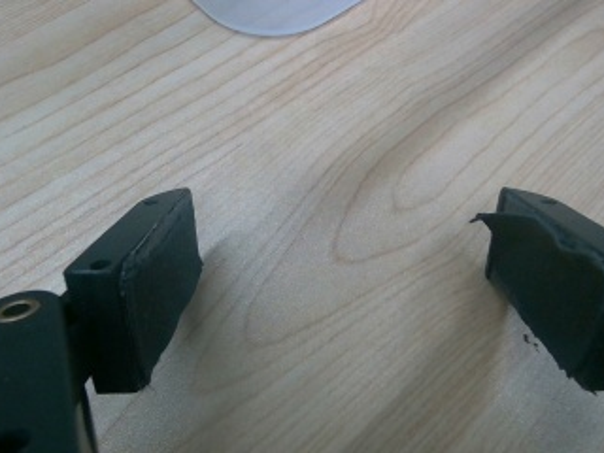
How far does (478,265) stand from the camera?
0.350ft

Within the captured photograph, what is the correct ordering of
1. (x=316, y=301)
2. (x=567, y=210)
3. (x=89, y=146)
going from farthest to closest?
(x=89, y=146) > (x=316, y=301) > (x=567, y=210)

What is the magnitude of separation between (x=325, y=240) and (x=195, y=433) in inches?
2.17

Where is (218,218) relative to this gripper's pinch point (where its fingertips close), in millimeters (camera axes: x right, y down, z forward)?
(-36, -4, 2)

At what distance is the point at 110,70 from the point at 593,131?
0.506 feet

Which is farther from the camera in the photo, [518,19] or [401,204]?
[518,19]

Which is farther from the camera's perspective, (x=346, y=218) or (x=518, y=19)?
(x=518, y=19)

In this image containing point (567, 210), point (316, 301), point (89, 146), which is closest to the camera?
point (567, 210)

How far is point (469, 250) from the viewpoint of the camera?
108 millimetres

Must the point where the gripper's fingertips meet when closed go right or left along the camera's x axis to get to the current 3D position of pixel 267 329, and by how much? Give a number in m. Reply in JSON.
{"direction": "left", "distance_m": 0.022}

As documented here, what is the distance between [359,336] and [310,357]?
0.042 feet

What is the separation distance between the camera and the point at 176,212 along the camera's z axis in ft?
0.288

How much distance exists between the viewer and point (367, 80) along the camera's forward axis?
0.431ft

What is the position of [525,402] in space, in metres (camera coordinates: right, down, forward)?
(0.052, 0.041, 0.093)

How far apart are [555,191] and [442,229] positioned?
3.7cm

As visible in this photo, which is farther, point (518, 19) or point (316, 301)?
point (518, 19)

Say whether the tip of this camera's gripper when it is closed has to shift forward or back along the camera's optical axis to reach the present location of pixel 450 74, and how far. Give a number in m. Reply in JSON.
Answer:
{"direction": "forward", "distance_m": 0.020}

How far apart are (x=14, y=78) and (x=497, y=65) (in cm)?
15.8

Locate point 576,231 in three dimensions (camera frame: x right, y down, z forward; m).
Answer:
(0.049, 0.001, 0.071)

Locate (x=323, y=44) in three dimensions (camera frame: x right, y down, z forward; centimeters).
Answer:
(0.7, -6.1, 13.8)

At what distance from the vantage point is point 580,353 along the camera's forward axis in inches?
2.71

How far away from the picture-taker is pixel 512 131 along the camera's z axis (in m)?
0.123

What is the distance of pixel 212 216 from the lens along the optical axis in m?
0.113

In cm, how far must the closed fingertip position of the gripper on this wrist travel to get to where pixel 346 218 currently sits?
0.5

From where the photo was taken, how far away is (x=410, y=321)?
10.1cm

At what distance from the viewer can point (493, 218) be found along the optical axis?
91 millimetres
